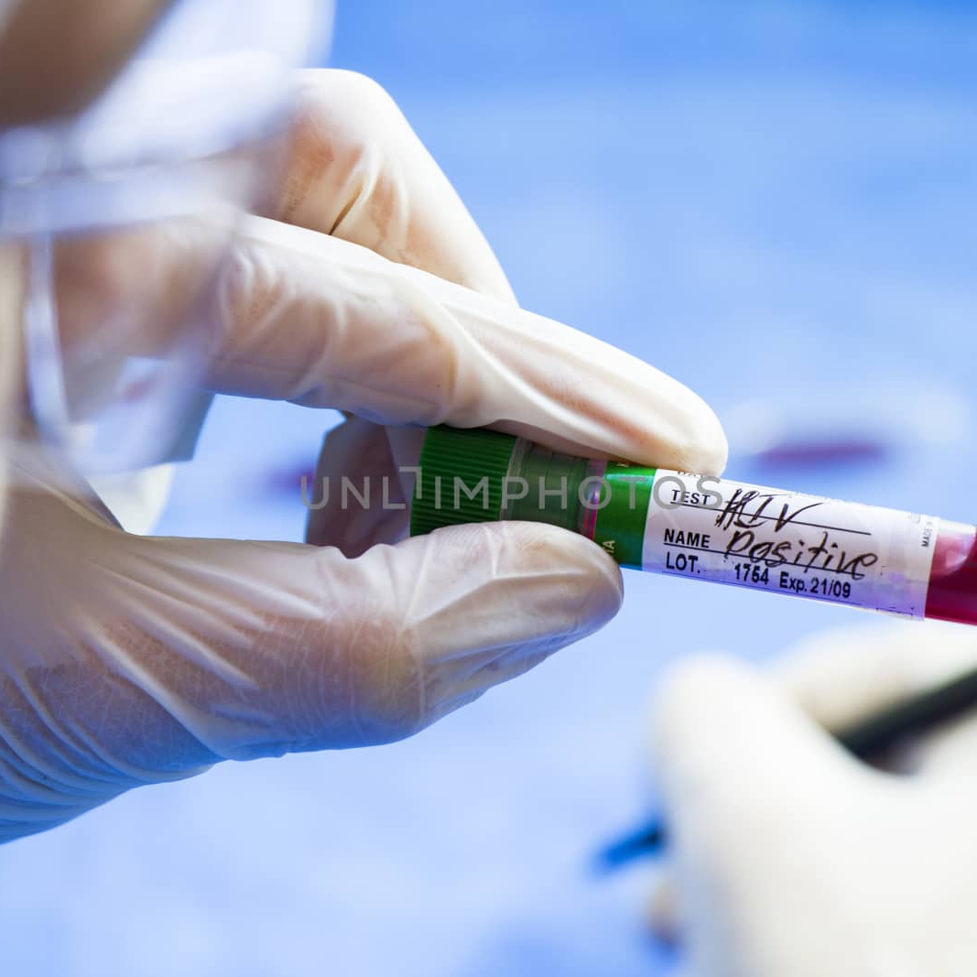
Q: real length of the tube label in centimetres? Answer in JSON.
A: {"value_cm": 3.7}
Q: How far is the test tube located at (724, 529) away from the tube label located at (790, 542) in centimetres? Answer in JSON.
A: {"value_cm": 0.9}
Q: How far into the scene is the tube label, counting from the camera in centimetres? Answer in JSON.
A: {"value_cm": 20.6}
